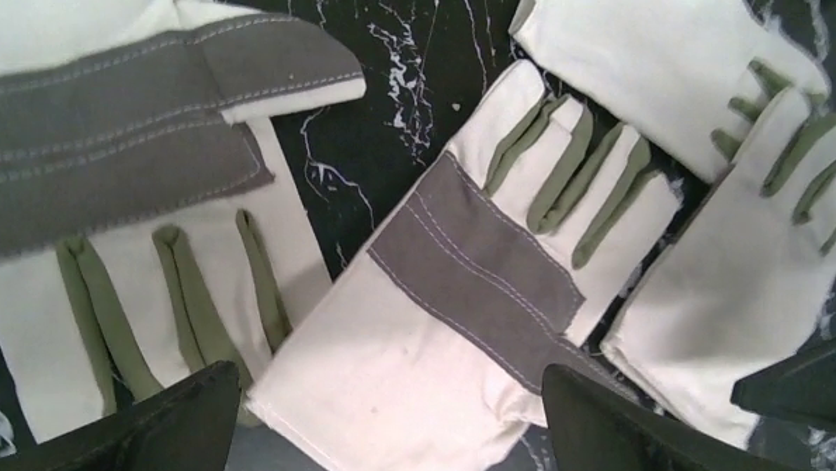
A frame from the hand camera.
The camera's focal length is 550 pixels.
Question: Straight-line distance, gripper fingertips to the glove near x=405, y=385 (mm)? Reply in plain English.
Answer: approx 116 millimetres

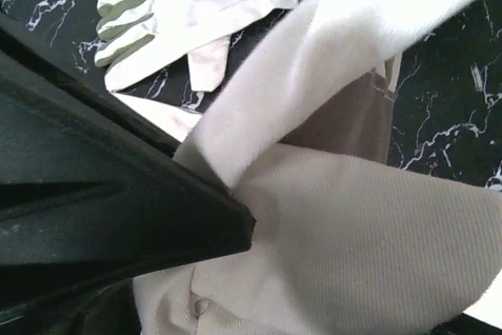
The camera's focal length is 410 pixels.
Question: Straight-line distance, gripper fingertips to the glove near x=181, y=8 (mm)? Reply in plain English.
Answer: approx 423 millimetres

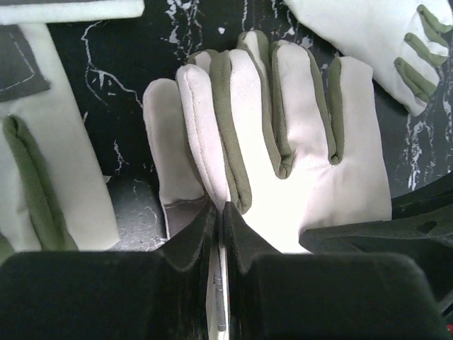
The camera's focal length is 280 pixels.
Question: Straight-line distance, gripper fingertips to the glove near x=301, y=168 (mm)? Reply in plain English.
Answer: approx 59 millimetres

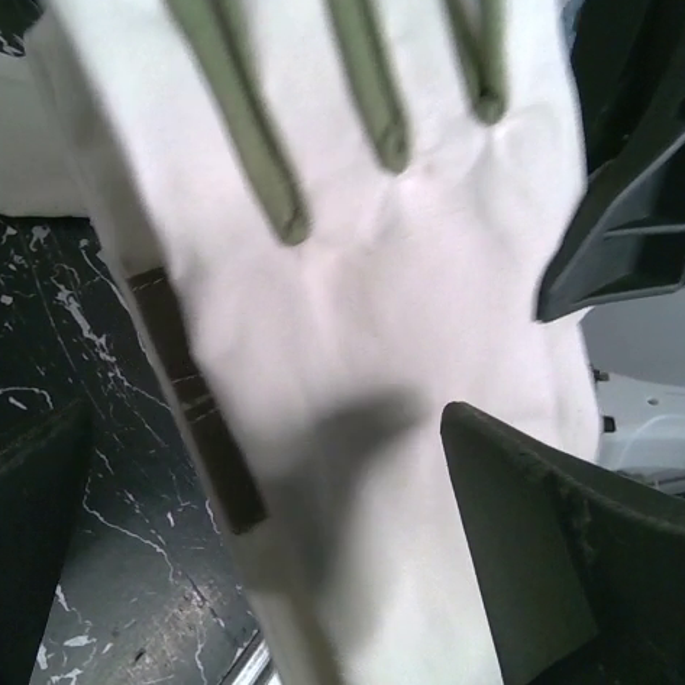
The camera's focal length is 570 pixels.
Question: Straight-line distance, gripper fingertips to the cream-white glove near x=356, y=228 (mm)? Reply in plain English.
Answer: approx 53 millimetres

